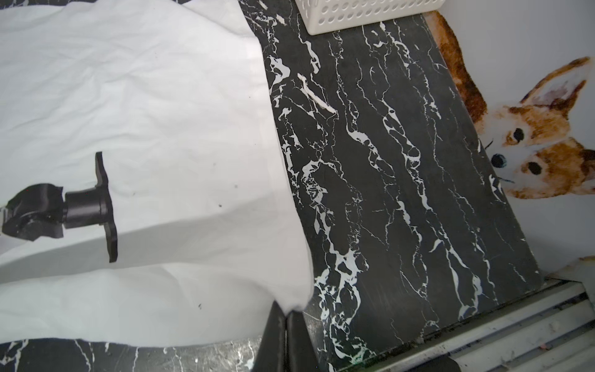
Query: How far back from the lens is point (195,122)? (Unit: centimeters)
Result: 25.8 centimeters
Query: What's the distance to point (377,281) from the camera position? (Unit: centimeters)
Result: 24.4 centimeters
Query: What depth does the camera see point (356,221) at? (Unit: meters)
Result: 0.255 meters
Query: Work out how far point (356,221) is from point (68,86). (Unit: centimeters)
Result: 37.9 centimeters
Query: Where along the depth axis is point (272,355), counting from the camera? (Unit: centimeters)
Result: 6.2 centimeters
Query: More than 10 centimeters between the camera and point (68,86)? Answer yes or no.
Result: yes
